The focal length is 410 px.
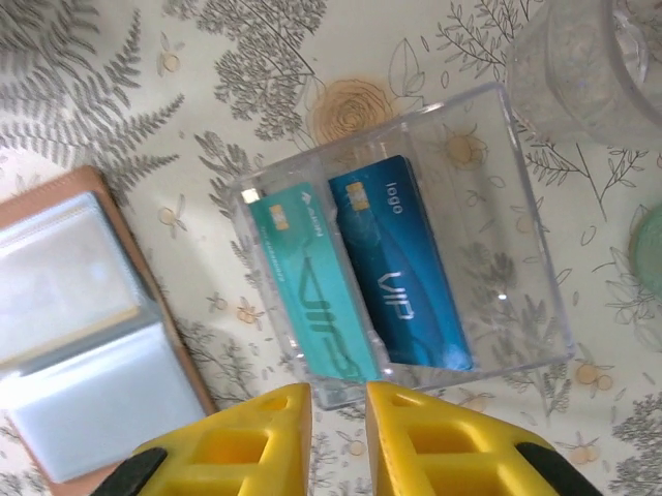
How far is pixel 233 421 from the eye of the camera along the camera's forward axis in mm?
72

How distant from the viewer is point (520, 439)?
0.064 meters

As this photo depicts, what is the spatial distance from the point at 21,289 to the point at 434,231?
0.679 ft

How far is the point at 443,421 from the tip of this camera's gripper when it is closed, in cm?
2.9

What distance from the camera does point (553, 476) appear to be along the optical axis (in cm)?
5.4

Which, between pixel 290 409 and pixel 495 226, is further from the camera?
pixel 495 226

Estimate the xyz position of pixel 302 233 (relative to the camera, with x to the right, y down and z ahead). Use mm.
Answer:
(-13, -6, 166)

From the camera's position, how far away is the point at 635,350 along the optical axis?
211mm

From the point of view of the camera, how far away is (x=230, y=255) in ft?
0.673

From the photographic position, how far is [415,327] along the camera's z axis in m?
0.162

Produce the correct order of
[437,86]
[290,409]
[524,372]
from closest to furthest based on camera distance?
1. [290,409]
2. [437,86]
3. [524,372]

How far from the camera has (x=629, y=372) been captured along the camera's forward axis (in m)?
0.213

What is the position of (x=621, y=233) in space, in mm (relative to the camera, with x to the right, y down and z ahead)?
(144, -7, 201)

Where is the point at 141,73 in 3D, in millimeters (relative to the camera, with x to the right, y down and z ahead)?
(-93, -83, 192)

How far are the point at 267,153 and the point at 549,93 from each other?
0.123m

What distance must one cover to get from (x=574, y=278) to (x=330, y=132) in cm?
14.4

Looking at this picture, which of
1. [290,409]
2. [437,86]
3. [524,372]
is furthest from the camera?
[524,372]

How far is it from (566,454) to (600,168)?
6.10 inches

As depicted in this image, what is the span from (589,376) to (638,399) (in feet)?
0.101

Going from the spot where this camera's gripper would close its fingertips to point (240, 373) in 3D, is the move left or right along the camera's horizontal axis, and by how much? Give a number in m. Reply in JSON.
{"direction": "left", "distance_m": 0.051}

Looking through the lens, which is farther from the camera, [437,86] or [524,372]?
[524,372]

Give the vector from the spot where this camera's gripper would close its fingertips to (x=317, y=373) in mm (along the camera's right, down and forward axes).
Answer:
(-9, 24, 99)

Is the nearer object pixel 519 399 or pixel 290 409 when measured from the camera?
pixel 290 409

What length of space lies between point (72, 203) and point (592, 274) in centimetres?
26.1

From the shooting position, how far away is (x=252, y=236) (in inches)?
7.97

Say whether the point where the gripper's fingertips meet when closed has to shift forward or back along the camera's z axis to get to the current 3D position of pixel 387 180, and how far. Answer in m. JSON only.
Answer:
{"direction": "forward", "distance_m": 0.055}

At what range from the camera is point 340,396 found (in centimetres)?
21.2
